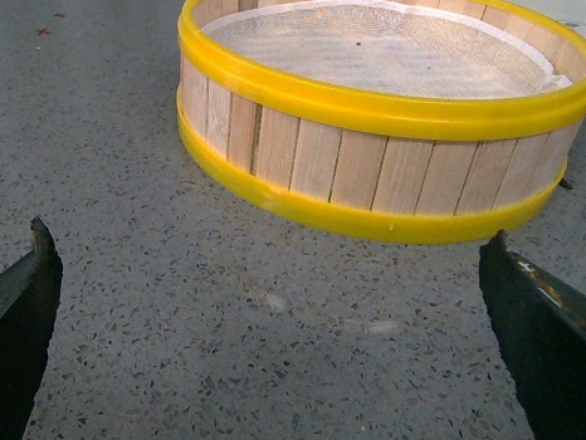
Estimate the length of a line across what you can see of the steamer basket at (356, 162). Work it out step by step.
Actual span ≈ 18.1 cm
Edges: (181, 68), (571, 143)
Span in the image = sqrt((571 - 181)^2 + (143 - 68)^2) = 397 px
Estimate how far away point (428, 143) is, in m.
0.191
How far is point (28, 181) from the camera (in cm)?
24.2
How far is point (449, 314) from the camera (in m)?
0.184
